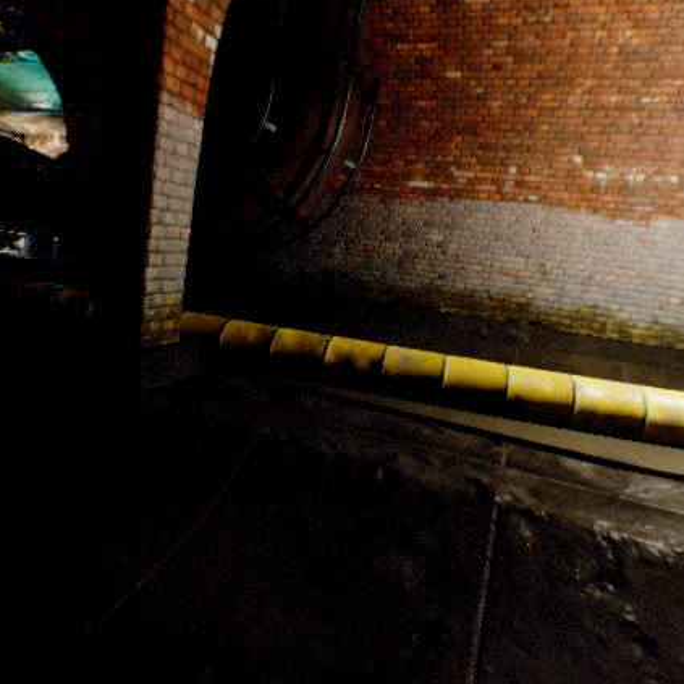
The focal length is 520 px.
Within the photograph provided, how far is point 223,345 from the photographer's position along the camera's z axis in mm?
4544

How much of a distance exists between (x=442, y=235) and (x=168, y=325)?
16.1 ft

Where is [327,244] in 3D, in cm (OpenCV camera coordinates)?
(-24, -157, 806)

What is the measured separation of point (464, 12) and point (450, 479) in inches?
230

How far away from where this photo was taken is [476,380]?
413 centimetres

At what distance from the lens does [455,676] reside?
6.15 ft

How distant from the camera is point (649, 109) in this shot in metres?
6.18

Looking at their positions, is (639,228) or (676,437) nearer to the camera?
(676,437)

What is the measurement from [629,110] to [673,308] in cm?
251

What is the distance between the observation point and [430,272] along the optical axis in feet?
24.9

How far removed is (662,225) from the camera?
21.5 feet

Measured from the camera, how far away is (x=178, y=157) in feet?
10.8

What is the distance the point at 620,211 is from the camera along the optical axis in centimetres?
666

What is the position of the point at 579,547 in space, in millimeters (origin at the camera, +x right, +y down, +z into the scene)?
(998, 849, 2312)

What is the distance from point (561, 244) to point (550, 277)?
45cm

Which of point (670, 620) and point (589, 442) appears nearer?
point (670, 620)

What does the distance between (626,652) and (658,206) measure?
6087 mm

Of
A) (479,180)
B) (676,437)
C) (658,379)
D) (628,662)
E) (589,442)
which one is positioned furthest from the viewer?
(479,180)

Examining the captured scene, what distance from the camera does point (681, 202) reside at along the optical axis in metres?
6.42

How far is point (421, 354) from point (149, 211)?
2.37 m

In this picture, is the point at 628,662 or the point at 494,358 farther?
the point at 494,358

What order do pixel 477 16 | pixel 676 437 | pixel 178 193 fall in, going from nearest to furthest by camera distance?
pixel 178 193, pixel 676 437, pixel 477 16

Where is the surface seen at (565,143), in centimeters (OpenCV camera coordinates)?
(290, -262, 665)
